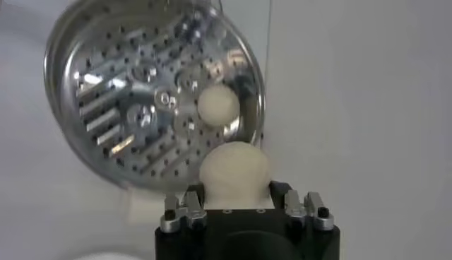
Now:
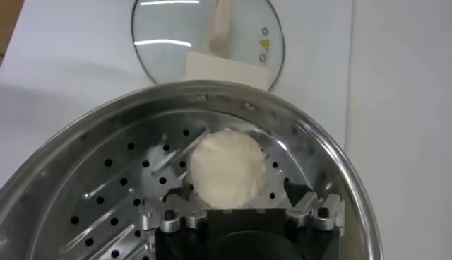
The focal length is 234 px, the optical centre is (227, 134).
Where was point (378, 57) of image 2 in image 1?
[287, 34]
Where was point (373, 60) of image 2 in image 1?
[284, 35]
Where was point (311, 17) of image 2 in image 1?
[242, 0]
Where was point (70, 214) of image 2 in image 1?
[85, 58]
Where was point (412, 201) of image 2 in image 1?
[310, 131]
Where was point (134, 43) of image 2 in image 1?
out of view
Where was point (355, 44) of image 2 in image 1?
[272, 23]
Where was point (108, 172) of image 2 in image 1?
[108, 41]
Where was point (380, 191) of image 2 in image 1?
[288, 121]
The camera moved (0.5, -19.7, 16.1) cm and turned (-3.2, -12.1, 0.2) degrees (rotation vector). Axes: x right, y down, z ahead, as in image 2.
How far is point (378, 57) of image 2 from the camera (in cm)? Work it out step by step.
In image 1: (287, 34)
Lens distortion: small
Without the rotation = (287, 34) rotated by (3.2, 12.1, -0.2) degrees = (346, 9)
Shift in y = 9 - 57 = -48 px
Pixels from centre = 9 - 134 = -125 px
Depth = (focal length * move down - pixels from centre * move ahead) / shift = (234 * (-19.7) - (-125) * 16.1) / (-48) = (-4609.8 - (-2012.5)) / (-48) = -2597.3 / (-48) = 54.1 cm
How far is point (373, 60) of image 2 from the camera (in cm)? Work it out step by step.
In image 1: (284, 35)
Lens distortion: small
Without the rotation = (284, 35) rotated by (3.2, 12.1, -0.2) degrees = (342, 10)
Shift in y = 10 - 60 = -50 px
Pixels from centre = 10 - 134 = -124 px
Depth = (focal length * move down - pixels from centre * move ahead) / shift = (234 * (-19.7) - (-124) * 16.1) / (-50) = (-4609.8 - (-1996.4)) / (-50) = -2613.4 / (-50) = 52.3 cm
